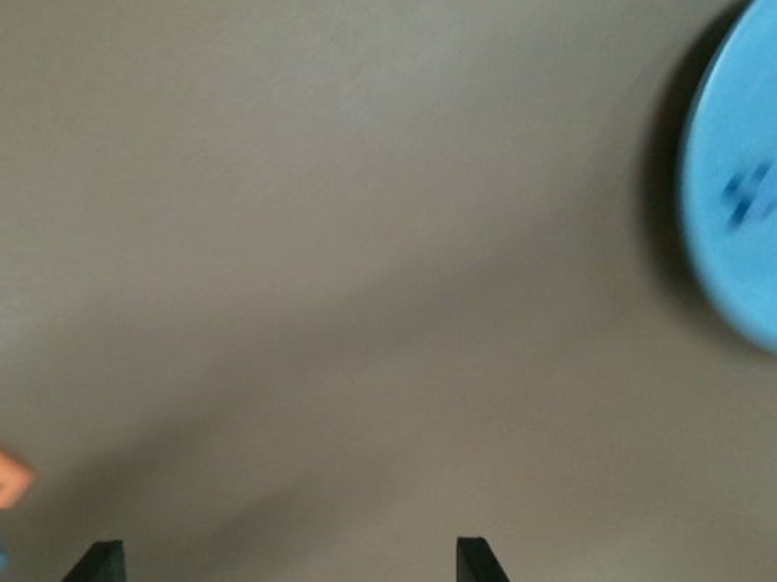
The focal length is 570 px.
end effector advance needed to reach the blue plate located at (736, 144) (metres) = 0.126
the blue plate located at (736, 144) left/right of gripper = right
